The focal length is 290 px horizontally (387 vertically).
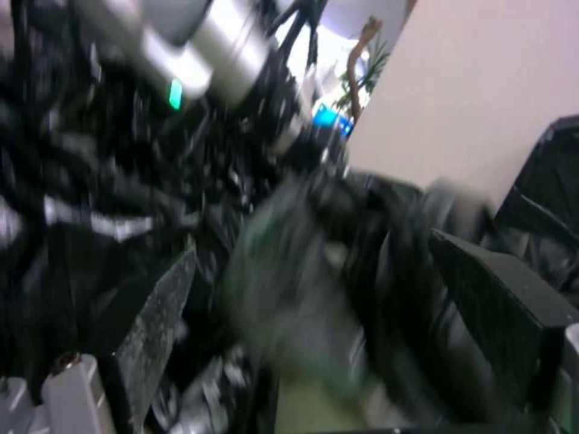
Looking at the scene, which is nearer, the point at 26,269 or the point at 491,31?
the point at 26,269

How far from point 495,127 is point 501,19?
18.3 cm

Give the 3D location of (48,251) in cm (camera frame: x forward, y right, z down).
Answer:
(43.3, -36.4, 3.9)

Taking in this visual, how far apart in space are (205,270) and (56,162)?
29.3 centimetres

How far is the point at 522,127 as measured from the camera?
48.9 centimetres

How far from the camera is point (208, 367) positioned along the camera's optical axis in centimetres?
45.6

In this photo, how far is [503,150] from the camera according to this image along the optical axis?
1.647 ft

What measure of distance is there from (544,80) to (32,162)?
85.8 cm

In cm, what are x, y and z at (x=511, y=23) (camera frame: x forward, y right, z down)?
(55.0, 42.5, -27.8)

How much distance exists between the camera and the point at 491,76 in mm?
551

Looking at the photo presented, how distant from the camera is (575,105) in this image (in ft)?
1.462

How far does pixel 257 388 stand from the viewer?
0.485 meters

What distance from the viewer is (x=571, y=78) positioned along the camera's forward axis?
1.506ft

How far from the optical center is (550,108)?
46.8 centimetres

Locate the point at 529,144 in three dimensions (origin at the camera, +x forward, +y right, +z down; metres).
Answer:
(0.474, 0.396, -0.089)

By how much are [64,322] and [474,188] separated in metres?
0.668

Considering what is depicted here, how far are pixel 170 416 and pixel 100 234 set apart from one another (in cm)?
25.3

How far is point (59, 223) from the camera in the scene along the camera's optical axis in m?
0.455

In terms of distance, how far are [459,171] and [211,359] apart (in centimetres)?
51.2
